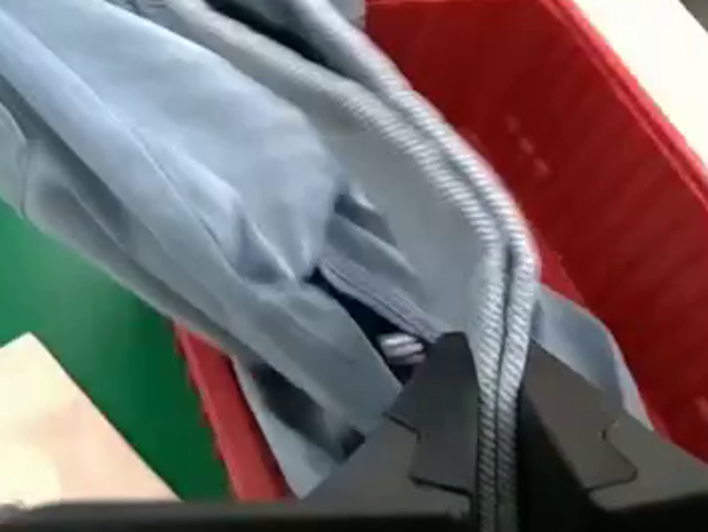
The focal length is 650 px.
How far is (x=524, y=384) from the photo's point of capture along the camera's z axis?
0.081 meters

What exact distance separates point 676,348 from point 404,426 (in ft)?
1.891

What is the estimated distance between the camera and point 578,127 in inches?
24.36

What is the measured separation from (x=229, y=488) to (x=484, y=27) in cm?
48.1

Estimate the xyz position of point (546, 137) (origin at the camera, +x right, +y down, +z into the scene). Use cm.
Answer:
(20.1, -13.4, 65.9)

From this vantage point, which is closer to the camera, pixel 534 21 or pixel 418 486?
pixel 418 486

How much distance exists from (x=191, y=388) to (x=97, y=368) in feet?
0.248

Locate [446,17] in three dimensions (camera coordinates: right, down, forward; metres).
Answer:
(0.088, -0.234, 0.600)

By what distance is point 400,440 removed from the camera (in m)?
0.067

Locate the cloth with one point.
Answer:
(173, 137)

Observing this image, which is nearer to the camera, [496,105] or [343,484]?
[343,484]

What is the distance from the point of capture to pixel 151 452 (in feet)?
1.676

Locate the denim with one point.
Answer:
(512, 308)

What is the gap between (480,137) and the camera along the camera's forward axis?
0.734 meters

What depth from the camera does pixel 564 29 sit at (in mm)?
610

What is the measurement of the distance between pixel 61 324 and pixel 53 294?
3.0cm

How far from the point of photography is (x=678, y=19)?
1087mm

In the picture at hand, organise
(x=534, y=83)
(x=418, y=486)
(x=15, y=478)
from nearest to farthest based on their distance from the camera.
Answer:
(x=418, y=486), (x=15, y=478), (x=534, y=83)

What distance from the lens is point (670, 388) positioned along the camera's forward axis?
58.1cm
